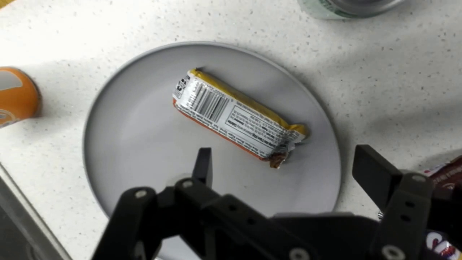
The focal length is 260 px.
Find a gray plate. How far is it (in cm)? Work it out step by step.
Position in the image: (143, 141)
Edges: (86, 128), (332, 129)
Apparent span = √((332 − 86)² + (129 − 128)²) = 246 px
Physical span ≈ 24.3 cm
Distance from the camera = focal length × physical span ÷ apparent span = 260 × 24.3 ÷ 246 = 25.7 cm
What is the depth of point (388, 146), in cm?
25.4
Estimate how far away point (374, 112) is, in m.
0.244
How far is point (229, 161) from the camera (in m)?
0.276
